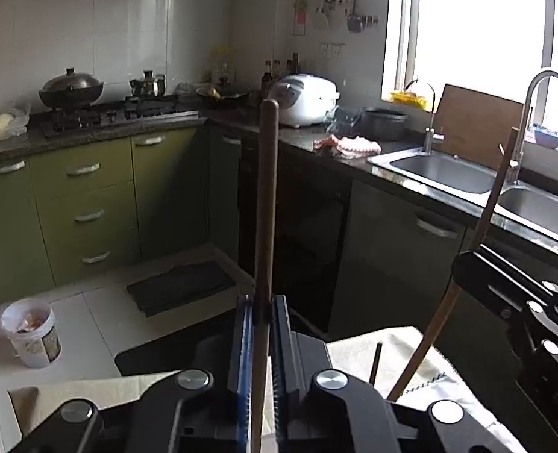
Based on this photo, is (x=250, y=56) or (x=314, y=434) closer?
(x=314, y=434)

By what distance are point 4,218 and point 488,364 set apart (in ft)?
6.08

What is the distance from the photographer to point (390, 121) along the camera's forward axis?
1453mm

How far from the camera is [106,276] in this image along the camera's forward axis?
1.72 m

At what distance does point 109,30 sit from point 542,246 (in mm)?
2145

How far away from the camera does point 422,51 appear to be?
58.79 inches

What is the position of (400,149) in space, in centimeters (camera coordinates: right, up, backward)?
(46.6, 29.1, -134.6)

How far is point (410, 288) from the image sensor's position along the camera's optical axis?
1.07 meters

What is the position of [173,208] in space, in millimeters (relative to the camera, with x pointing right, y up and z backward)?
(-528, 89, -1813)

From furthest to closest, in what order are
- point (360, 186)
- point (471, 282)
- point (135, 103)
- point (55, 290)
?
point (135, 103) → point (55, 290) → point (360, 186) → point (471, 282)

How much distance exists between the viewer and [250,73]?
2.06 meters

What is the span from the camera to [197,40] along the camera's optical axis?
2.04m

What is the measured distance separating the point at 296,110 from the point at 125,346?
1.23 m

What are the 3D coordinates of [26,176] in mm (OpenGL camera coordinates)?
(-1041, 204, -1265)

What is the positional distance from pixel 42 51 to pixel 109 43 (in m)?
0.39

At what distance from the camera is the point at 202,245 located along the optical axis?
2.03 meters

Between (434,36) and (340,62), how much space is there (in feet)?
1.62

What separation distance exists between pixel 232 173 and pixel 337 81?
70.5cm

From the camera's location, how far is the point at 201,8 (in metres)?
1.97

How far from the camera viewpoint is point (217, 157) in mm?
1738

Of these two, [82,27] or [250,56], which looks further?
[250,56]

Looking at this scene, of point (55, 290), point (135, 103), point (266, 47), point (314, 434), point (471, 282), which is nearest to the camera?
point (314, 434)
